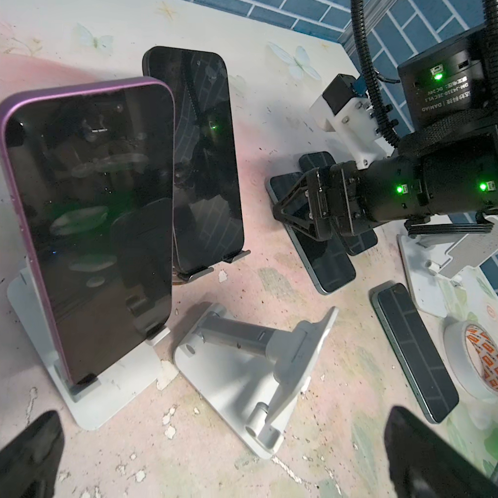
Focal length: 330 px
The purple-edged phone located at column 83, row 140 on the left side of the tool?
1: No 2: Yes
2
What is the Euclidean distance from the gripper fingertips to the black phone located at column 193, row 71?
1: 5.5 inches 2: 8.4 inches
2
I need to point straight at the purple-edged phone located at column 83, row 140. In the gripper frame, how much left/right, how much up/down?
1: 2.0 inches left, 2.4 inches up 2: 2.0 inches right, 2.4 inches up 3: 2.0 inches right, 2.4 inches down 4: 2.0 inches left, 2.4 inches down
1
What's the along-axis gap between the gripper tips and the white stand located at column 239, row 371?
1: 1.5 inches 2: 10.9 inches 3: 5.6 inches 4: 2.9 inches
3
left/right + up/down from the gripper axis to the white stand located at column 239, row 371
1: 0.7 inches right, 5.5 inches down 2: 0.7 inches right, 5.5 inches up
1
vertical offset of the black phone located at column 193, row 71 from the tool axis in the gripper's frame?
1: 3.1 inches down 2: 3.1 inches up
2
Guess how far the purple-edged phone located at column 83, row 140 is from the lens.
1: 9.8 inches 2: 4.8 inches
2
